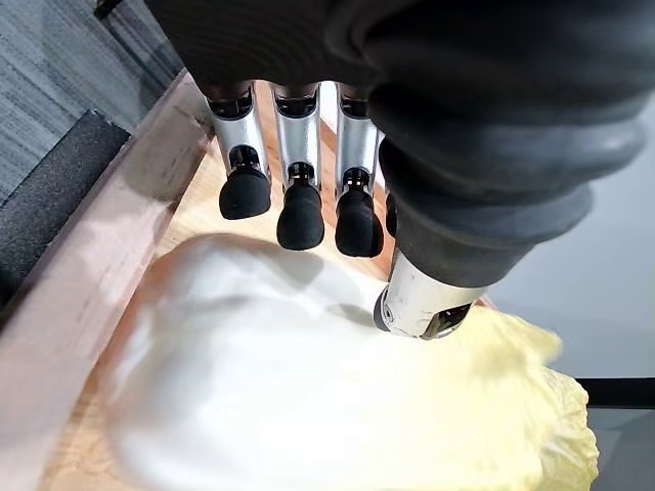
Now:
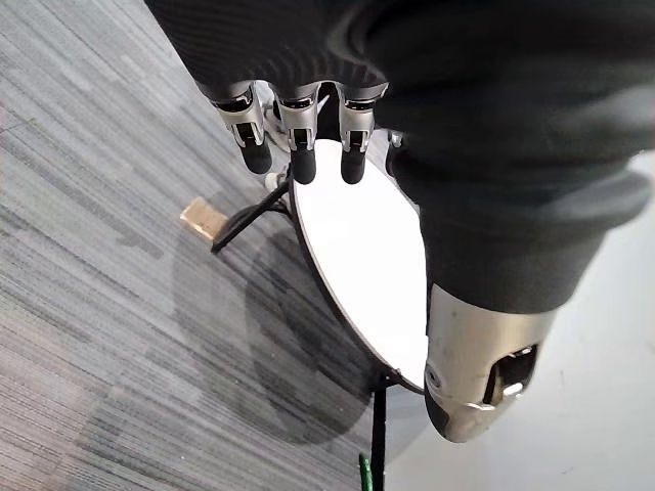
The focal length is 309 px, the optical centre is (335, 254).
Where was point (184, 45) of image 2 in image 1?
on the gripper
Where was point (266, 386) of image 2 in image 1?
hidden
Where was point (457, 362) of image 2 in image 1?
on the gripper
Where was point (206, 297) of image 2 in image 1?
[86, 62]
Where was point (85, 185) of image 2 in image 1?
out of view
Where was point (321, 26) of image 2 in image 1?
on the gripper
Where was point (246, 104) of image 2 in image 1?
on the gripper
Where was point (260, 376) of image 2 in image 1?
hidden
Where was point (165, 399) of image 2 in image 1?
[32, 146]
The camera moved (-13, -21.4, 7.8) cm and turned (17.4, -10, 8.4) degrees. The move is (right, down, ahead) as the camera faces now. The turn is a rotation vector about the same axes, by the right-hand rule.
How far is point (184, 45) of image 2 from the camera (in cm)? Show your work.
Match in image 1: it moves with the camera, so can't triangulate
Depth: about 7.8 cm
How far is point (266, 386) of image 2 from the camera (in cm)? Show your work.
Match in image 1: hidden, so can't triangulate
Depth: about 77.1 cm
